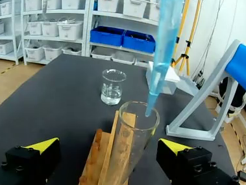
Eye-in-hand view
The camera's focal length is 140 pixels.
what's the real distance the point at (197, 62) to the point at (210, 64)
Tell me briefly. ~0.31 metres
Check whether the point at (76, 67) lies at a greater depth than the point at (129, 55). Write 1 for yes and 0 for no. 0
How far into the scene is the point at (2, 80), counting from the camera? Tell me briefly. The point at (2, 80) sits about 1.50 metres away.
